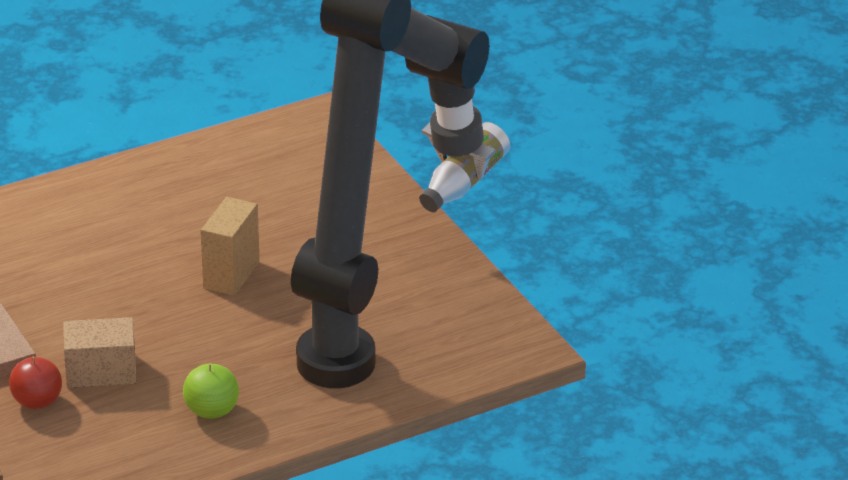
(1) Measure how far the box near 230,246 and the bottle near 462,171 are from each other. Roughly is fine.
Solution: 0.3 m.
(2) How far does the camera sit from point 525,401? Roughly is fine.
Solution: 4.7 m.
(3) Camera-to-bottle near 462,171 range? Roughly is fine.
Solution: 3.9 m.
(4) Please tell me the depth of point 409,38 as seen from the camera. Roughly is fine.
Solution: 3.6 m.
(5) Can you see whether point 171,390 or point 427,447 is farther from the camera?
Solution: Point 427,447.
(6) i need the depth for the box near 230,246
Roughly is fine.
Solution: 3.8 m.
